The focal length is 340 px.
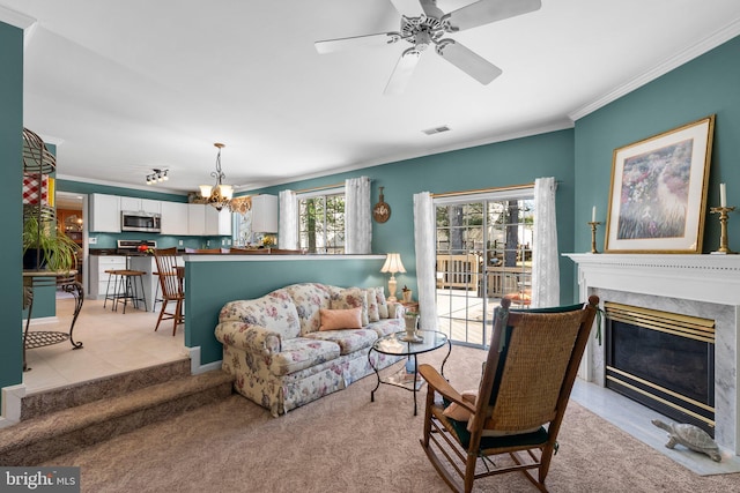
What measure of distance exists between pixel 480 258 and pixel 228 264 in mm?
3219

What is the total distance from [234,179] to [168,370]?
16.7 ft

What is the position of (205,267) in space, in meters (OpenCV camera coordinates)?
(-1.59, 0.20, 3.32)

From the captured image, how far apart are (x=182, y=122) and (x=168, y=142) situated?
907 millimetres

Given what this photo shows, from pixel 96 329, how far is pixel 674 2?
19.5 feet

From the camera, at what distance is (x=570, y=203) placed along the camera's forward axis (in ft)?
13.2

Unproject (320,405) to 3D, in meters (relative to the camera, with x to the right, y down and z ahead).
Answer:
(-0.43, 1.39, 3.00)

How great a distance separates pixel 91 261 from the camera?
6652 millimetres

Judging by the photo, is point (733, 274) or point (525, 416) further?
point (733, 274)

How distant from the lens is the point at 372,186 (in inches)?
230

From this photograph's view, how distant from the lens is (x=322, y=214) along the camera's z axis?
22.1 ft

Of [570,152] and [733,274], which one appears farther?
[570,152]

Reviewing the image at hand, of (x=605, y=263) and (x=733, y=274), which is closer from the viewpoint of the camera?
(x=733, y=274)

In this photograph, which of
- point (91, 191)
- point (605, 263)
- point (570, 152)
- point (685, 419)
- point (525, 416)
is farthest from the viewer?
point (91, 191)

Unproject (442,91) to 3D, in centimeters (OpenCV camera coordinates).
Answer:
(68, -147, 327)

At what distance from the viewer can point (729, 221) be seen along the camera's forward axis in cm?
238

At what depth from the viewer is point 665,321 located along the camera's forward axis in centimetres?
282

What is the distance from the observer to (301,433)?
8.35 ft

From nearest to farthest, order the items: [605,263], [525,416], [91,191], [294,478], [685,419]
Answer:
[525,416]
[294,478]
[685,419]
[605,263]
[91,191]

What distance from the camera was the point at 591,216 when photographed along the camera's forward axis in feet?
11.7

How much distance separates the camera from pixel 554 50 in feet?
8.43

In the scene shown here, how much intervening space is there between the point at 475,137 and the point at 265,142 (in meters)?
2.87

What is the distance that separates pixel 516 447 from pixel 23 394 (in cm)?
304
